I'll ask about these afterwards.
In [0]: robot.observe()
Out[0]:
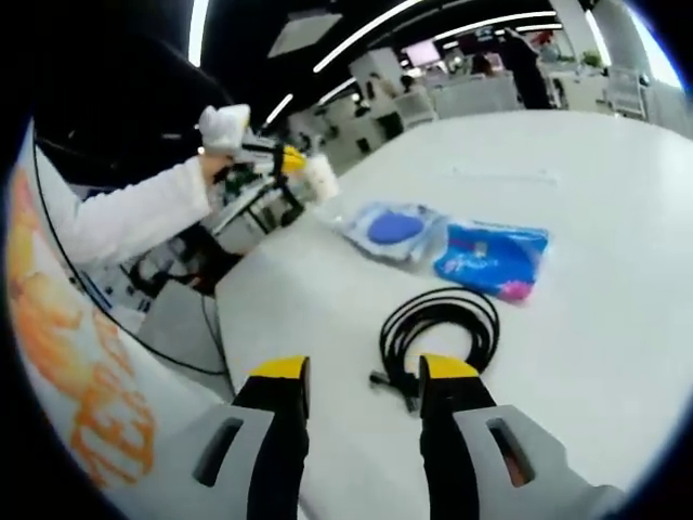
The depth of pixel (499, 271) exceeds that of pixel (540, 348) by 73 mm.
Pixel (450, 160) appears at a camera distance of 502 mm.
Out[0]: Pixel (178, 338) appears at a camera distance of 329 mm.
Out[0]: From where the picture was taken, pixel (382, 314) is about 263 mm away.
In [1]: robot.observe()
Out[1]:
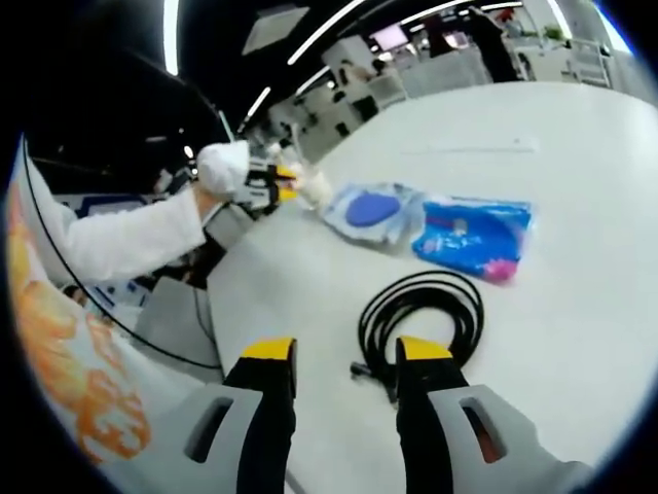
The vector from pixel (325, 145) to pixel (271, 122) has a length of 1311 mm.
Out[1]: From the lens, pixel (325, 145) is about 4401 mm away.
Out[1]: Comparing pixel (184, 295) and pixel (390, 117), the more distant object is pixel (390, 117).
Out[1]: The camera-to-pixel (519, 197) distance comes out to 200 mm.
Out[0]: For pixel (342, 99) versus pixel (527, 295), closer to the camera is pixel (527, 295).
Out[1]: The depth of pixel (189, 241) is 277 mm.
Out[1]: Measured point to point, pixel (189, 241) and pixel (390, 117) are 834 mm apart.
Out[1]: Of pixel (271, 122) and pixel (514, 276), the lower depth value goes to pixel (514, 276).
